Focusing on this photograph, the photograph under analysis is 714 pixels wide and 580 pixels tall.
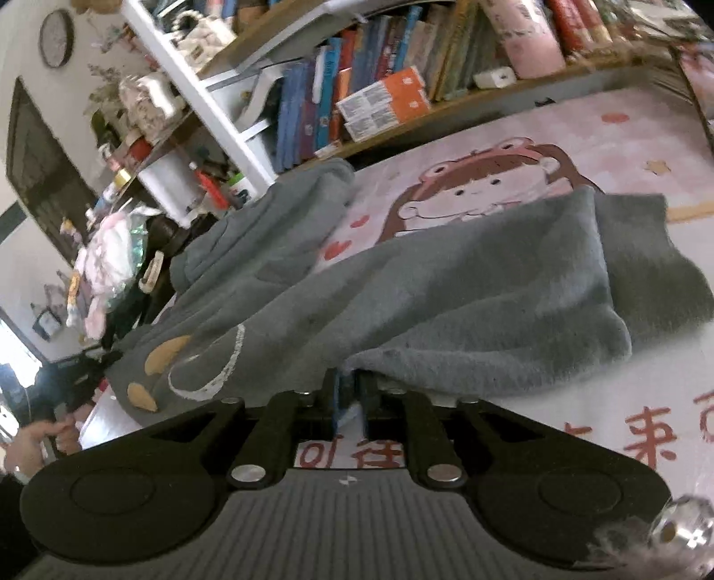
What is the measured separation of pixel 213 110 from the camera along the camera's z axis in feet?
1.74

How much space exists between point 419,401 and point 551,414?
72mm

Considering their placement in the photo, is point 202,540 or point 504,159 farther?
point 504,159

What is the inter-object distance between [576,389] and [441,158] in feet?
1.17

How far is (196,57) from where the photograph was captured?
468mm

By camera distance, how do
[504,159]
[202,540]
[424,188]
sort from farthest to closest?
[424,188] > [504,159] > [202,540]

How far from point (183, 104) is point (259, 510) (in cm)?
77.0

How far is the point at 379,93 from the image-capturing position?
464 mm

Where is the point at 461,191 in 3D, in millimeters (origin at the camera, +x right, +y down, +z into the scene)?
(113, -102, 297)

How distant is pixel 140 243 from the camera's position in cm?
62.5

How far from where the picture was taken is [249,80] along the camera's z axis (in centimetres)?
66.8

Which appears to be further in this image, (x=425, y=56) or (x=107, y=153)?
(x=107, y=153)

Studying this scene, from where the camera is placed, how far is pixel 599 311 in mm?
109

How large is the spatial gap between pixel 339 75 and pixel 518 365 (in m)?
0.58

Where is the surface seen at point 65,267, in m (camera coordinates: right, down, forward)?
(-2.207, -0.230, 1.935)

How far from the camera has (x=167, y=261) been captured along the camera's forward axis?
695 millimetres

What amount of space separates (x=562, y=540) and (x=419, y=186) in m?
0.36

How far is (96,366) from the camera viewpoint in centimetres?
31.8

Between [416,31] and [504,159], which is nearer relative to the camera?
[504,159]

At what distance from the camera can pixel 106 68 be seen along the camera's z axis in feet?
1.96

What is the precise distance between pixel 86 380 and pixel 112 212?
2.960ft

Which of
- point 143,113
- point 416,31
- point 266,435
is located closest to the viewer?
point 266,435

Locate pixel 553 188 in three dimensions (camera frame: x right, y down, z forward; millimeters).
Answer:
(167, -87, 219)
